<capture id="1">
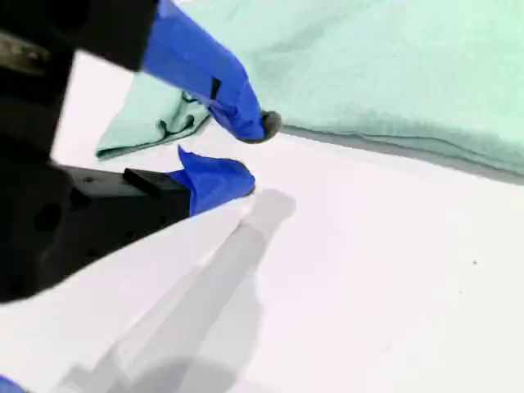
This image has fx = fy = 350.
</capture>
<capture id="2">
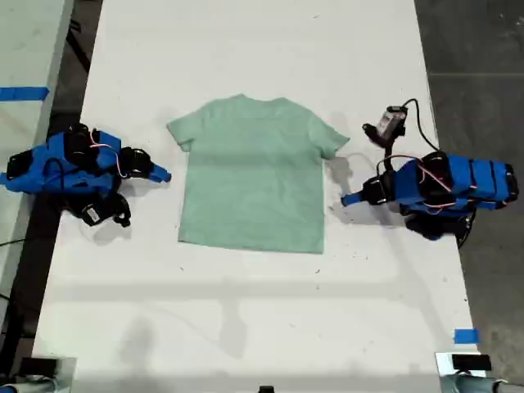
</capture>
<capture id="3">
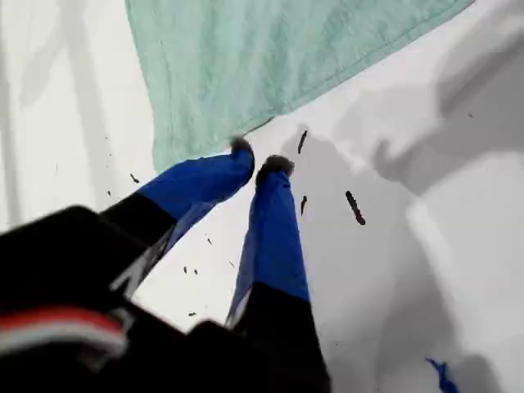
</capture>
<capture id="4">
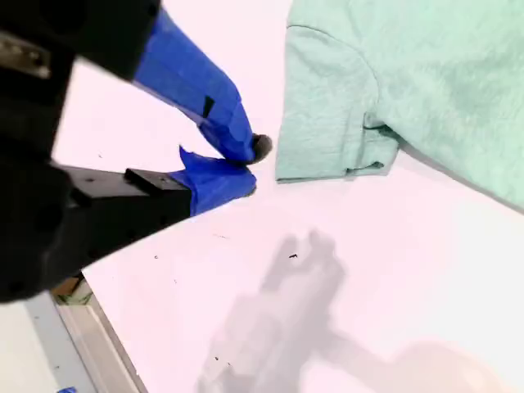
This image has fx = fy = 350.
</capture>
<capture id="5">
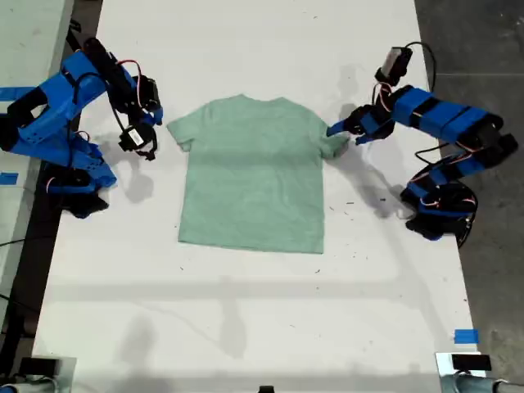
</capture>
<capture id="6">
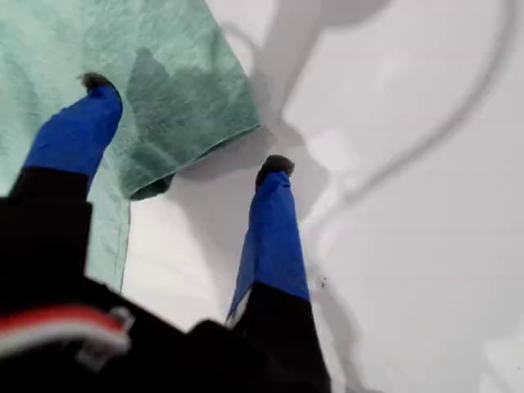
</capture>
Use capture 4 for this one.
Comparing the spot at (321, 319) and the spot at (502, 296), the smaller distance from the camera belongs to the spot at (502, 296).
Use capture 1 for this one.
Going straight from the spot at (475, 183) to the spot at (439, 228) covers 2.3 cm.
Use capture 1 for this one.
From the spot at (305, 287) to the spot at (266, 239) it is 2.9 cm.
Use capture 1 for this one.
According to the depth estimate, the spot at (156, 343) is 13.3 cm from the camera.
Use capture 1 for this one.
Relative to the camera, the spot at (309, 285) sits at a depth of 12.5 cm.
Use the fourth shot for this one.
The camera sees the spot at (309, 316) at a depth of 17.6 cm.
